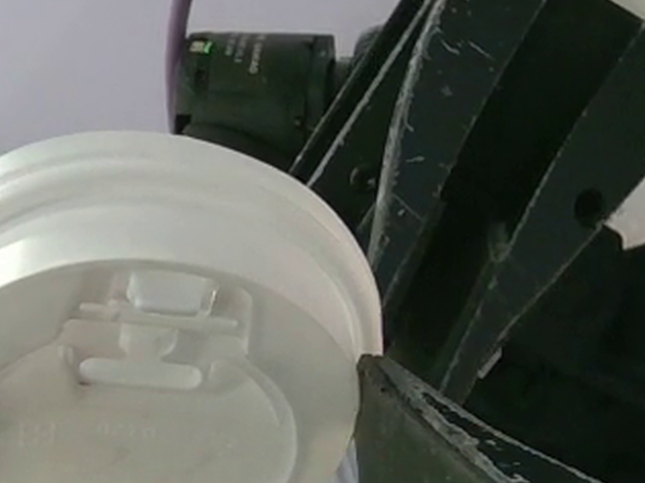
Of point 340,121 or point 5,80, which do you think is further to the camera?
point 5,80

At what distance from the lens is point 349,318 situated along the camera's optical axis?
14.3 centimetres

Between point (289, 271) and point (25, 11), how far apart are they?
0.64 m

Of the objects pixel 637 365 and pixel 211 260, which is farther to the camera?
pixel 637 365

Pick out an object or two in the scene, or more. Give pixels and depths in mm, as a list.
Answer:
- lid [132, 310]: 125 mm

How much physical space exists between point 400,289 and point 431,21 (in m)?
0.06

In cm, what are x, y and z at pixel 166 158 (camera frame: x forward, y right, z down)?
(13.0, -2.3, -1.2)

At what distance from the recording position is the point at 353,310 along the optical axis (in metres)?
0.14

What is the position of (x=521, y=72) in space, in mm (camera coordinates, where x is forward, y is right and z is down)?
(211, 43, -38)

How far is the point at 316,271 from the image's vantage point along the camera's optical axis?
0.451 feet

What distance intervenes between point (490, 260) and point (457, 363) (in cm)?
2.3

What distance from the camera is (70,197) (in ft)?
0.41

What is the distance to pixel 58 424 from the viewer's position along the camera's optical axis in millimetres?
137

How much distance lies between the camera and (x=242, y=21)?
730 millimetres

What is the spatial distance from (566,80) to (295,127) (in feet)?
0.36

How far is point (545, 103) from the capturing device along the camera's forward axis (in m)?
0.21

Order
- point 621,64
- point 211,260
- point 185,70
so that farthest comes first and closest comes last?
1. point 185,70
2. point 621,64
3. point 211,260

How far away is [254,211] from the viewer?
0.13m
